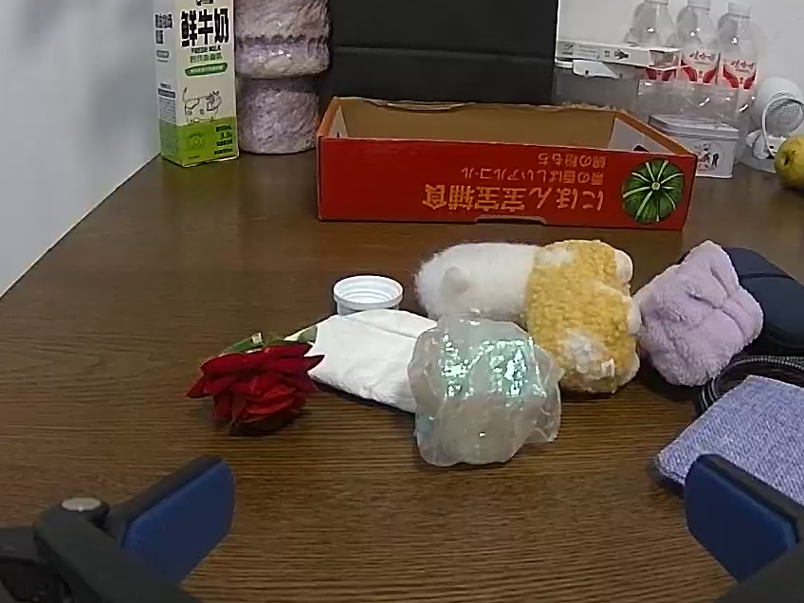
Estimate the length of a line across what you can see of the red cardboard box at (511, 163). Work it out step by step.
True size ≈ 32.1 cm
Endpoints: (319, 158), (694, 169)
Apparent size = √((694 − 319)² + (169 − 158)²) = 375 px
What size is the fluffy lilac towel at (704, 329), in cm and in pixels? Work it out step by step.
True size ≈ 5.6 cm
Endpoints: (663, 272), (728, 363)
Apparent size = √((728 − 663)² + (363 − 272)²) = 112 px
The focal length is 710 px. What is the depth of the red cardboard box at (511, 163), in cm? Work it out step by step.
Distance from the camera = focal length × true size ÷ apparent size = 710 × 32.1 ÷ 375 = 60.8 cm
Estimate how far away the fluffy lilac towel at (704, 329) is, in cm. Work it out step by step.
Distance from the camera = focal length × true size ÷ apparent size = 710 × 5.6 ÷ 112 = 35.5 cm
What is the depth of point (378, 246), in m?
0.535
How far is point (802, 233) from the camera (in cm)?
64.8
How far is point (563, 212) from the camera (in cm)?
60.0
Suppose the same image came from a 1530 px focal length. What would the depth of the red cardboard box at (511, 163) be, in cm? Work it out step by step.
Distance from the camera = focal length × true size ÷ apparent size = 1530 × 32.1 ÷ 375 = 131.0 cm
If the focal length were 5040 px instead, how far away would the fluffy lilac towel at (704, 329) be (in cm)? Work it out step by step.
Distance from the camera = focal length × true size ÷ apparent size = 5040 × 5.6 ÷ 112 = 252.0 cm
